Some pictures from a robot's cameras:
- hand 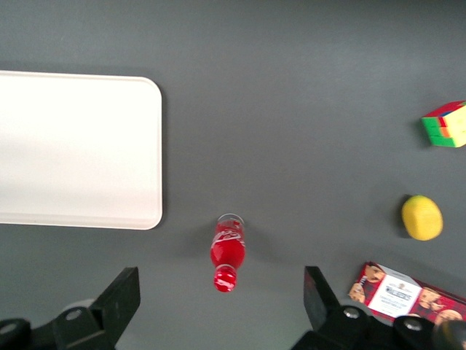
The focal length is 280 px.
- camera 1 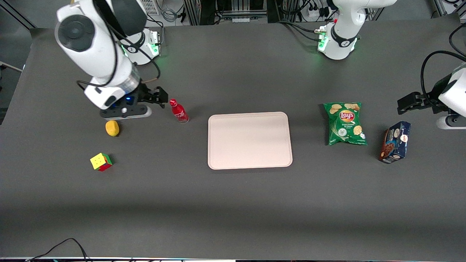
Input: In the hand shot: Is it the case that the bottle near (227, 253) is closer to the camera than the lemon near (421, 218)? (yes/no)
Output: yes
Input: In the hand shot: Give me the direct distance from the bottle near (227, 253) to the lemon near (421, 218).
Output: 34.2 centimetres
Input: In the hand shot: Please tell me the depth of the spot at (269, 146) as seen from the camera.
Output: 49.3 centimetres
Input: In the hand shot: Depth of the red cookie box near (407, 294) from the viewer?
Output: 50.5 centimetres
